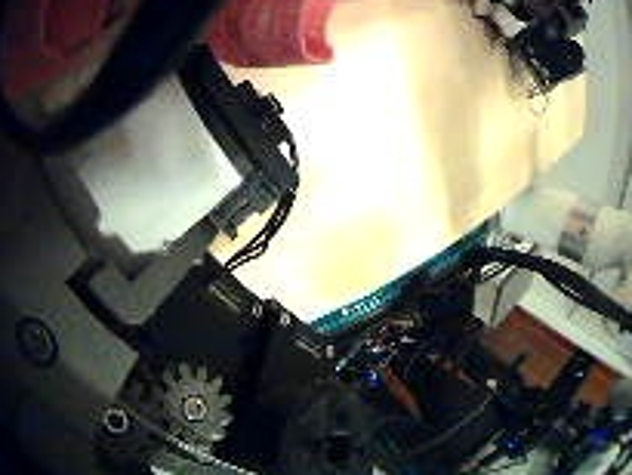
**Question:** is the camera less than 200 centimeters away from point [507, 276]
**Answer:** Yes.

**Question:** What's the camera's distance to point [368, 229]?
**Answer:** 19.4 centimeters.

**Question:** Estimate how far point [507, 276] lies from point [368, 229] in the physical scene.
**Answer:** 111.9 centimeters.

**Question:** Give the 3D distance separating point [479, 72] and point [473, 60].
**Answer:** 1.5 centimeters.

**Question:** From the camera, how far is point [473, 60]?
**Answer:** 14.1 centimeters.

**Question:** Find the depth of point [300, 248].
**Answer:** 18.2 centimeters.

